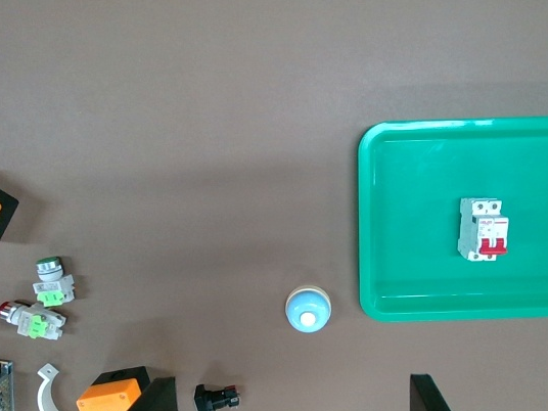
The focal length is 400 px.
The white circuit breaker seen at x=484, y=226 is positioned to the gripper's right.
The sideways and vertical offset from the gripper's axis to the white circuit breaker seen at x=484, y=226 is 0.210 m to the right and 0.039 m up.
